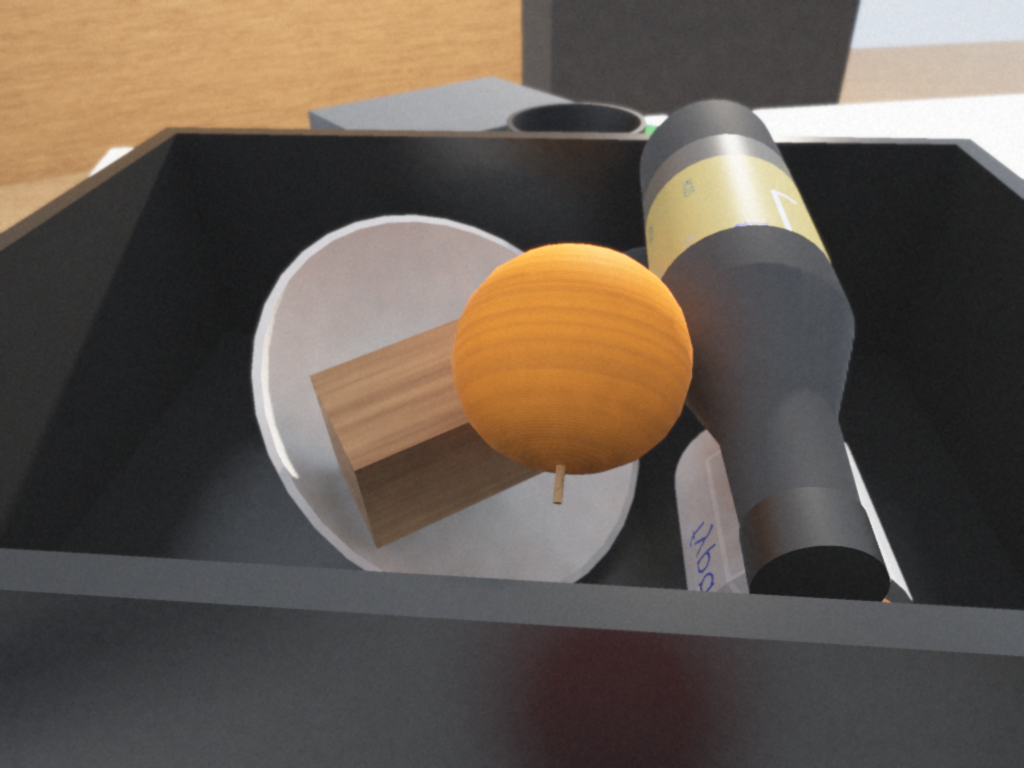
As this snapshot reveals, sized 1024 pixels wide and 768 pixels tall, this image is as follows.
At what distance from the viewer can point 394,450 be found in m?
0.24

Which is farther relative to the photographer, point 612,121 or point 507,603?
point 612,121

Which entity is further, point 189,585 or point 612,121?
point 612,121

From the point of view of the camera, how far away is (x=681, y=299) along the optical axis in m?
0.24

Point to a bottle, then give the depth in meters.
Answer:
[762,348], 0.213 meters

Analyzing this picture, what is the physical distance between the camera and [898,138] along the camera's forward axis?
0.37 meters

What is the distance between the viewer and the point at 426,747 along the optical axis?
0.17 meters

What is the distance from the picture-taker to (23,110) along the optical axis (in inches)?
113.22

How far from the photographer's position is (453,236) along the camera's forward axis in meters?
0.34

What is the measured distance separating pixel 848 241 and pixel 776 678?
30.8 cm

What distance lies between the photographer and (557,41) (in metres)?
1.50

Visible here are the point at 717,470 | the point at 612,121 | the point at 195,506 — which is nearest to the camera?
the point at 717,470

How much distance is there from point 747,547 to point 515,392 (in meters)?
0.07

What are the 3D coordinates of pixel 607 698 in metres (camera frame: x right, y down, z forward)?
(0.019, 0.061, 0.152)

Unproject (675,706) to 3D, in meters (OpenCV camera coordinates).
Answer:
(0.032, 0.062, 0.151)

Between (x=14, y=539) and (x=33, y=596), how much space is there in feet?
0.56

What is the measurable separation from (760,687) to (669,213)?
0.18m

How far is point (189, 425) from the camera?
0.39 metres
